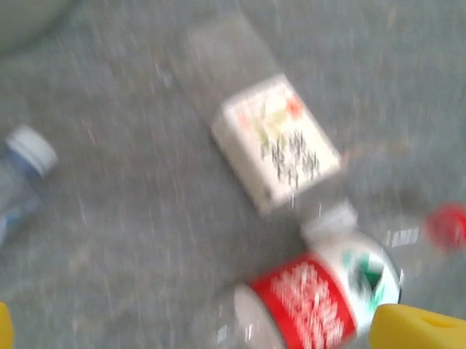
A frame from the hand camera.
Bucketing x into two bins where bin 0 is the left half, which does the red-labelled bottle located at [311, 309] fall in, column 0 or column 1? column 1
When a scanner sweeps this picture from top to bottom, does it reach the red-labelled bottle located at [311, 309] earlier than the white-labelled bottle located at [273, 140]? no
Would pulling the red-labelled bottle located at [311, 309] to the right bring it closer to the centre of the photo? no
